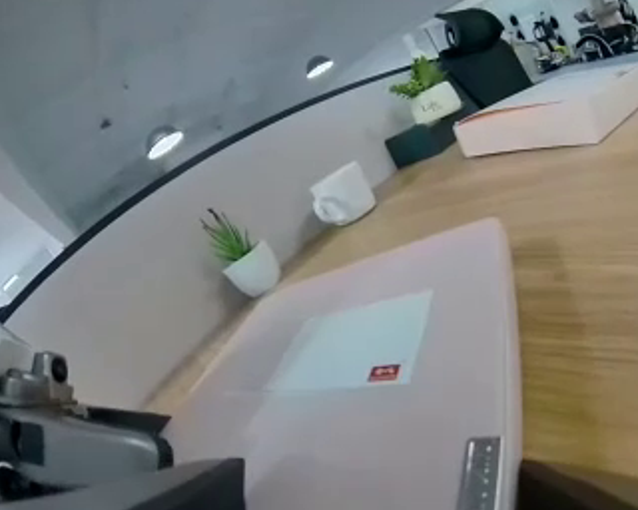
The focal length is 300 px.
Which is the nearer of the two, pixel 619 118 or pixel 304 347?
pixel 304 347

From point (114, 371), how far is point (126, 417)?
10.59 inches

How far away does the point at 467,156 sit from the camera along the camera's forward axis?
48.5 centimetres

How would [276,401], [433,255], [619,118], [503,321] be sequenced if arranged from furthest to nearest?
[619,118] → [433,255] → [276,401] → [503,321]

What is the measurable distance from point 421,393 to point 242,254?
0.424m

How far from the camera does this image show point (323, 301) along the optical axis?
0.173 m

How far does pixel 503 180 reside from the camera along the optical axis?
0.321 metres

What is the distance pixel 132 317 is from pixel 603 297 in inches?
21.46

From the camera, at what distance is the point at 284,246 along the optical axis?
58.7cm

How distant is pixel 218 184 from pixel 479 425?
1.784 feet

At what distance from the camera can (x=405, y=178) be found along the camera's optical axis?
0.626 m

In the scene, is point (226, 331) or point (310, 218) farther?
point (310, 218)

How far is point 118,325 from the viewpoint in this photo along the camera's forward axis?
0.420 metres

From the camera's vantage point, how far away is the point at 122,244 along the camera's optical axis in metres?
0.442

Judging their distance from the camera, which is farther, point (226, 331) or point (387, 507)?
point (226, 331)

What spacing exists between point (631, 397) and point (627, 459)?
0.086 ft

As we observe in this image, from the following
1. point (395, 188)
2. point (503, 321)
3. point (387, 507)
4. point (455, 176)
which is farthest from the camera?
point (395, 188)

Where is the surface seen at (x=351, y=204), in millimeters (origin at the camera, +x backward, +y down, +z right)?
(-529, -90, 56)

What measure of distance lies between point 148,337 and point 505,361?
49.5cm

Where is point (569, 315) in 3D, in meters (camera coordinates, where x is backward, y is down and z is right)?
(-0.118, 0.027, 0.127)

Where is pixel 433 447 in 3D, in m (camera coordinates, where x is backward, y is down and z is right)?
(-0.073, 0.057, 0.033)

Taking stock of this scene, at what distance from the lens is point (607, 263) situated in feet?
0.415

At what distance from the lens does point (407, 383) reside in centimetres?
9.6
